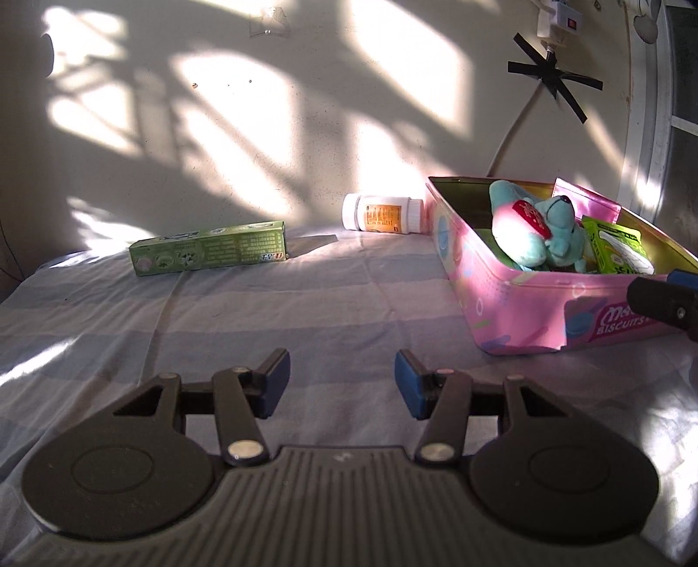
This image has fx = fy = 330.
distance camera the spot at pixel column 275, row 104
approximately 38.0 cm
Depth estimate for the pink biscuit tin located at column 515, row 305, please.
approximately 19.6 cm
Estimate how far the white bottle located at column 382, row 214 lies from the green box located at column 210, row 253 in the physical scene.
approximately 22.0 cm
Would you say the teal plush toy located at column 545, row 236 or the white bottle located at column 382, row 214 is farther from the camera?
the white bottle
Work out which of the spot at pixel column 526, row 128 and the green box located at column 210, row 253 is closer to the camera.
the green box located at column 210, row 253
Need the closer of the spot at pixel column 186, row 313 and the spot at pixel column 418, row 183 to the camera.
the spot at pixel column 186, row 313
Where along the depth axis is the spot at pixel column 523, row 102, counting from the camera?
approximately 39.6 cm
